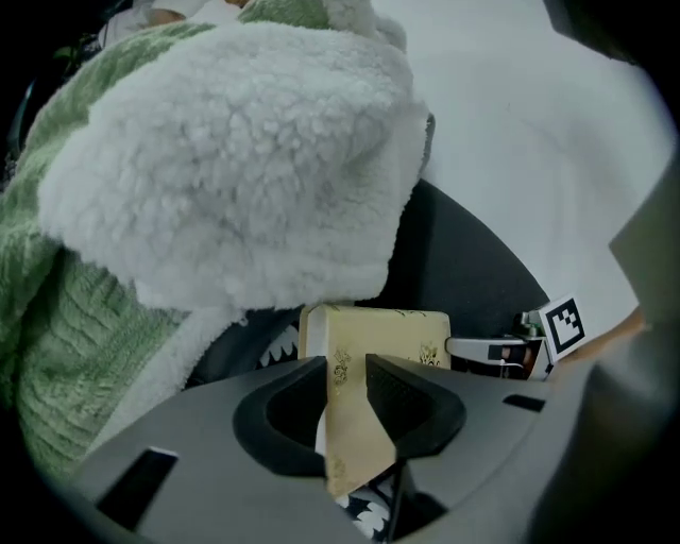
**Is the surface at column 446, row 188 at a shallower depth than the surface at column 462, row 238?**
no

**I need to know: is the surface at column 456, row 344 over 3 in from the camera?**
yes

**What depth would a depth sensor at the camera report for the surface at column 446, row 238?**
roughly 10.5 in

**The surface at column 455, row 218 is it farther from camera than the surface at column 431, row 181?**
no

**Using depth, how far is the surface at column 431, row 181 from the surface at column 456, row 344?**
roughly 13.7 in

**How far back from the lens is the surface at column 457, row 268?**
roughly 10.1 in

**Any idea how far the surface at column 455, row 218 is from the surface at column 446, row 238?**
roughly 1.9 in

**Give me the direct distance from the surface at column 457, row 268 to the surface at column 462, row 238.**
roughly 2.3 in

